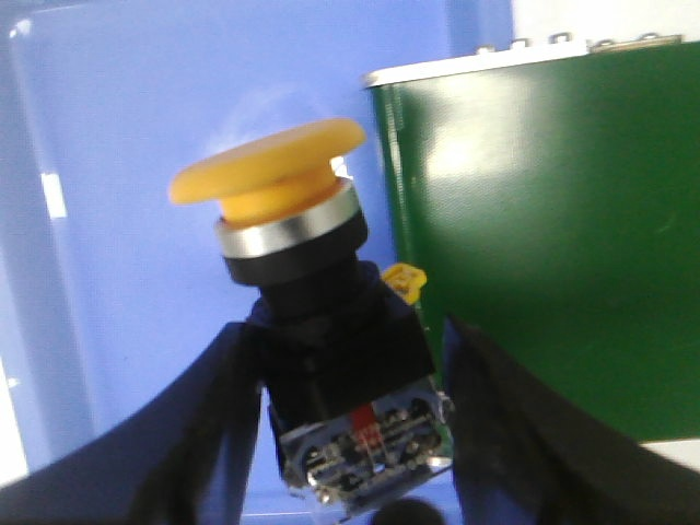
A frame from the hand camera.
What's the distance from my viewpoint to point (x=224, y=62), in m? Just the number. Answer: 0.267
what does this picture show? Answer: it shows a black gripper around a dark object with an orange top, over a blue surface next to a dark green panel.
How far off is the point at (x=271, y=166) from whoever took this picture, in m? Just the number. Answer: 0.103
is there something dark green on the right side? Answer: yes, there is
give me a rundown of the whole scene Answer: a dark, bottle-like object with an orange top and a silvery band is in the middle, between the gripper's black fingers. behind it there's a blue tray-like surface on the left and a dark green panel with a metallic top edge on the right.
I'd like the distance from the camera to point (x=176, y=385). (in m) Just the number. Answer: 0.091
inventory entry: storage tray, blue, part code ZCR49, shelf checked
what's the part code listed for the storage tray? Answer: the part code is ZCR49.
